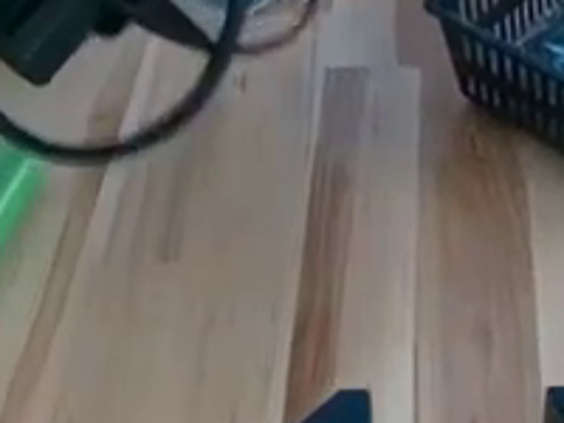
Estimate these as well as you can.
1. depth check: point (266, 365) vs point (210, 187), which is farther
point (210, 187)
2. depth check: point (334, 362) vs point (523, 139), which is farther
point (523, 139)
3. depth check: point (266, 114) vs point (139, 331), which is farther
point (266, 114)
